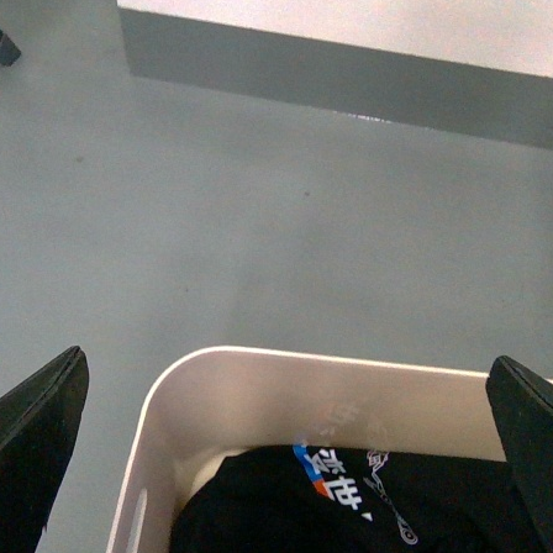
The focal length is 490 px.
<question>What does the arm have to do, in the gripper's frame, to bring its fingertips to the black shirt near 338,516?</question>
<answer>right 8.0 cm, then down 33.9 cm, then forward 19.3 cm</answer>
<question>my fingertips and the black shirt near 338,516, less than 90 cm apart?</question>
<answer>yes</answer>
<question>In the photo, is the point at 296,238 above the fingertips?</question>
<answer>yes</answer>
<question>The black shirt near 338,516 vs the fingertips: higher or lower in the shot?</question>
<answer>lower</answer>
